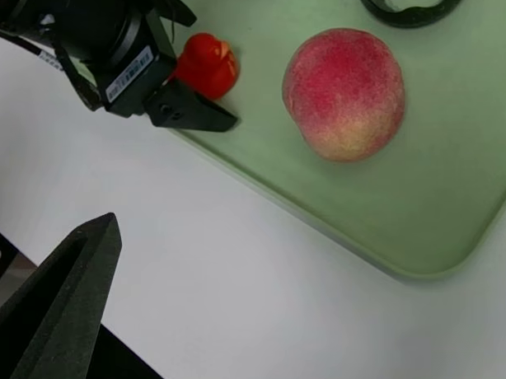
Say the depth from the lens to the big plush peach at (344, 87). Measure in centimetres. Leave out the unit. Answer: 28.6
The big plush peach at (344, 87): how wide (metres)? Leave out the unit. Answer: 0.066
